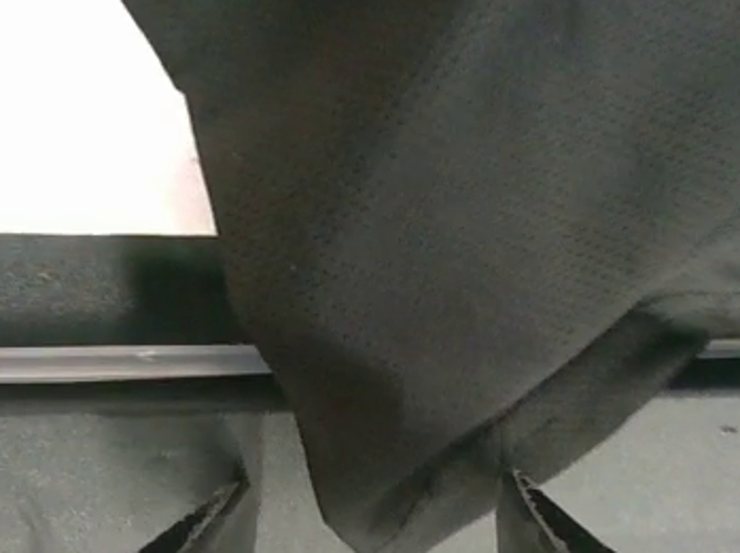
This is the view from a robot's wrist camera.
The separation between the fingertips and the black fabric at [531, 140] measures 6.8 cm.
